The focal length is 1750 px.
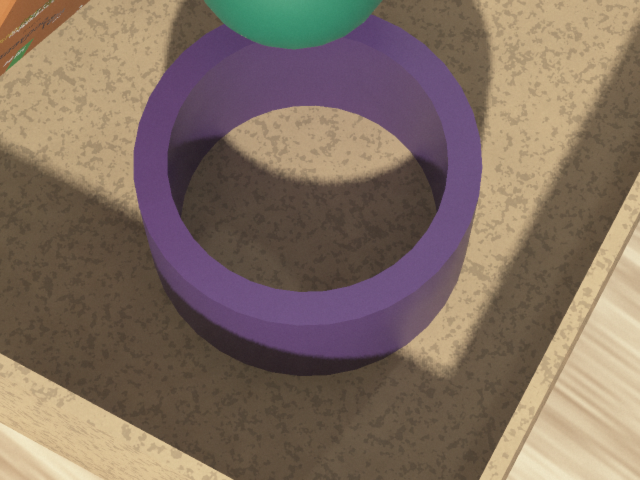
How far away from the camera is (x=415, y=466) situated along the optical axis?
0.49m

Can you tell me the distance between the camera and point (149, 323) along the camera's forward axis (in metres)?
0.51

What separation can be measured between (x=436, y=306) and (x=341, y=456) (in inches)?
1.98

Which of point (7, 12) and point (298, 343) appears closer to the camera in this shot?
point (7, 12)

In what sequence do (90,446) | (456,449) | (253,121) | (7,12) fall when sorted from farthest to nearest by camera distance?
(253,121), (456,449), (90,446), (7,12)

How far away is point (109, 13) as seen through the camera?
21.36 inches

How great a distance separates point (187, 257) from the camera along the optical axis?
46.4 cm

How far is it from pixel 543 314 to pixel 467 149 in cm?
6.2

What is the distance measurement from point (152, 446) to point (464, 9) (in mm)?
192

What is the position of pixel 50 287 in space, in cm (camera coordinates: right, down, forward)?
(-7.9, 1.4, 51.1)

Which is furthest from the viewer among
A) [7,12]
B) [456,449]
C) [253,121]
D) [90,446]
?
[253,121]

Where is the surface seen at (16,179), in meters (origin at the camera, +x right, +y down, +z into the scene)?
(-0.091, -0.018, 0.523)

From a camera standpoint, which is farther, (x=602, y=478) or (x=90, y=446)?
(x=602, y=478)

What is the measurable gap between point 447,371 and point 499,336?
19 millimetres

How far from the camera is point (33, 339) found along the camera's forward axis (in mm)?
506

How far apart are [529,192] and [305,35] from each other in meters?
0.10

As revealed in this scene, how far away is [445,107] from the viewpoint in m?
0.48

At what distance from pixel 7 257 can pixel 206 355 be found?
2.61 inches

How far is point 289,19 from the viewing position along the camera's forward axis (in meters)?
0.45

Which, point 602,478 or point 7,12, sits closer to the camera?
point 7,12

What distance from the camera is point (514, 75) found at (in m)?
0.54

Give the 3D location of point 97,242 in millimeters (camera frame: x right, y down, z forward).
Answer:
(-66, 1, 516)

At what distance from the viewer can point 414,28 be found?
1.774 ft
